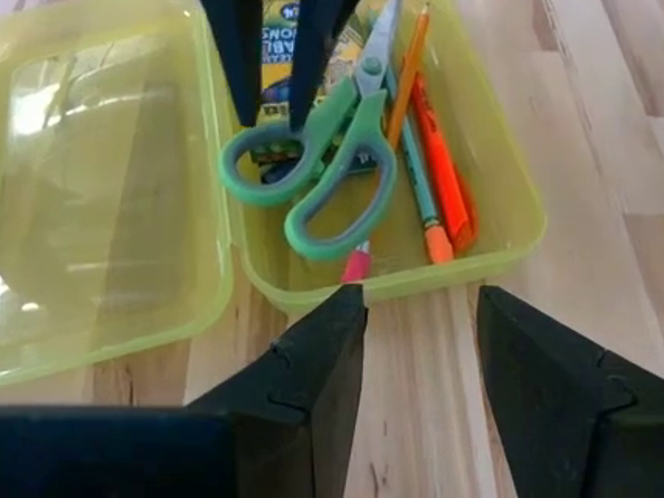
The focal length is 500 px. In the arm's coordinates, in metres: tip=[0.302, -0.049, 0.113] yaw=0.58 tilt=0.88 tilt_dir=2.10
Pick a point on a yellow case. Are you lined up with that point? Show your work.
Yellow case: pixel (61, 193)
Spot straight below the gripper: (392, 410)
Gap right in the picture ≈ -0.169 m
Gap up in the picture ≈ 0.102 m
Picture right, in the arm's axes = (cos(yaw), sin(yaw)) = (cos(0.58), sin(0.58)) = (0.836, 0.548)
Picture up, in the arm's axes = (-sin(yaw), cos(yaw)) = (-0.548, 0.836)
Move = gap right · picture right + gap up · picture up = -0.169 · (0.836, 0.548) + 0.102 · (-0.548, 0.836) = (-0.197, -0.007) m
Target = tip + move = (0.302, -0.049) + (-0.197, -0.007) = (0.105, -0.056) m
Length of the move = √((-0.197)² + (-0.007)²) = 0.197 m
Lined up (within 0.02 m)? 0.197 ≥ 0.02, so no
